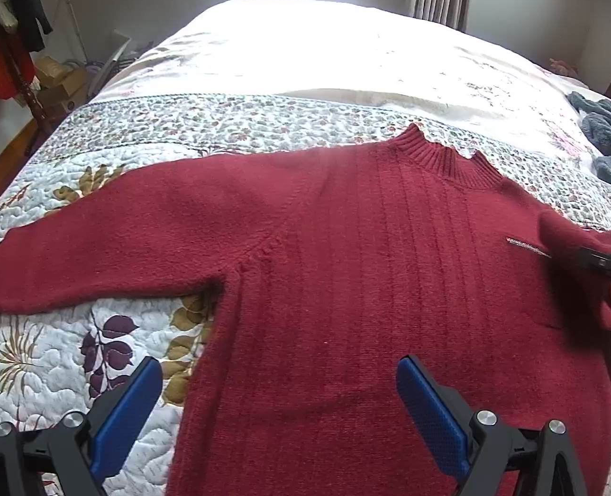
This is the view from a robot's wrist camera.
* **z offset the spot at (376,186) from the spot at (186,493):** 179 mm.
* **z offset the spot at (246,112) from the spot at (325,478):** 250 mm.
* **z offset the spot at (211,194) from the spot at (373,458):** 117 mm.
